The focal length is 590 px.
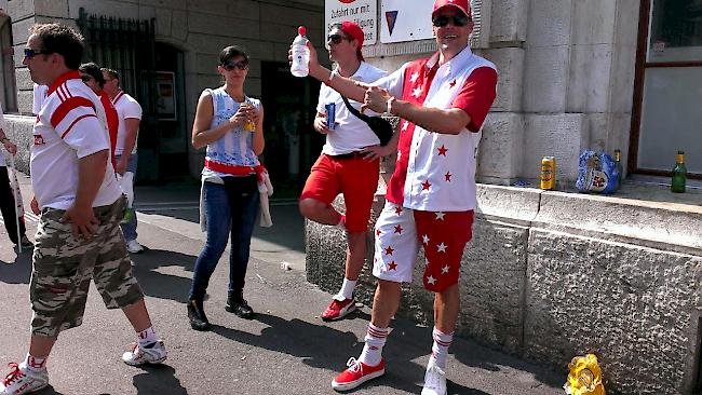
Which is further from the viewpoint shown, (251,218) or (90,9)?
(90,9)

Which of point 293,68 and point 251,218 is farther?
point 251,218

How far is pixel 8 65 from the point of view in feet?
41.5

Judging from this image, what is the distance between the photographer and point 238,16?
1173 centimetres

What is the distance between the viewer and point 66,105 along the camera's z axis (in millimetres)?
2811

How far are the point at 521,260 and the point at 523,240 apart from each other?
0.41 feet

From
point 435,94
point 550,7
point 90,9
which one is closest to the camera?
point 435,94

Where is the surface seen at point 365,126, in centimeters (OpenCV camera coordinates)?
(10, -48, 396)

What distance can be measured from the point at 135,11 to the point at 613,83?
902 cm

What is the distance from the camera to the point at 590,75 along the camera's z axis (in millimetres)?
3559

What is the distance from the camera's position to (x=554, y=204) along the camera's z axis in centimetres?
338

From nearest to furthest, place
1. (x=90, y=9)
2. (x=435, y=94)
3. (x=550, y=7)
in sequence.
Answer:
(x=435, y=94) < (x=550, y=7) < (x=90, y=9)

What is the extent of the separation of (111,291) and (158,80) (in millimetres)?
8421

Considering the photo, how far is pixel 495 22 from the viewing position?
371 centimetres

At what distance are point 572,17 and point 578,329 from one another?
183 cm

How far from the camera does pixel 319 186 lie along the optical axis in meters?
4.04

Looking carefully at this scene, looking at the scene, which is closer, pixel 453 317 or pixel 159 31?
pixel 453 317

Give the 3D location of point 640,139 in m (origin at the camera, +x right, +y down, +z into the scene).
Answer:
(1.81, -0.36, 3.68)

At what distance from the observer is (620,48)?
11.5 feet

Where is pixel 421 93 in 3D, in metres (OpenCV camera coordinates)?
(0.36, -0.53, 2.99)

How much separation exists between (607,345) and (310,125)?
10.4 meters

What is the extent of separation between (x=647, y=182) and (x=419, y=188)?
1611mm

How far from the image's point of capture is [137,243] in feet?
19.9
